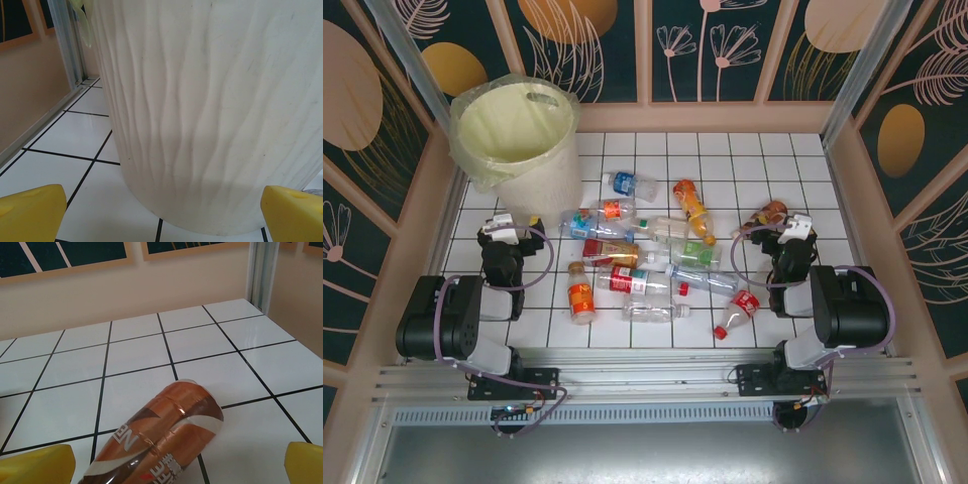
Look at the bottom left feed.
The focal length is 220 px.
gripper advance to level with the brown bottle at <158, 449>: 4.1 cm.
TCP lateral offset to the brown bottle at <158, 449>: 1.3 cm left.
